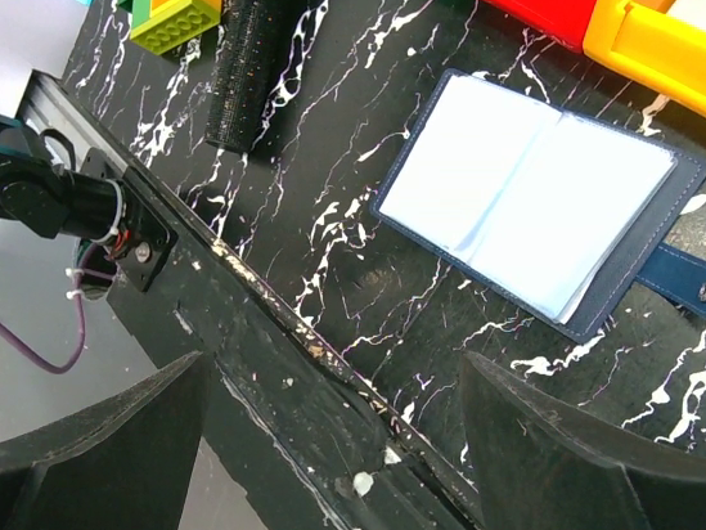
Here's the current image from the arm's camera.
Q: How far must you still advance to be level with the yellow bin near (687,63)? A rough figure will do.
A: 131 mm
Q: Along the line the hand is pointing, how far ahead of the fingertips does the card holder near (684,278) lie? A rough figure will do.
A: 76 mm
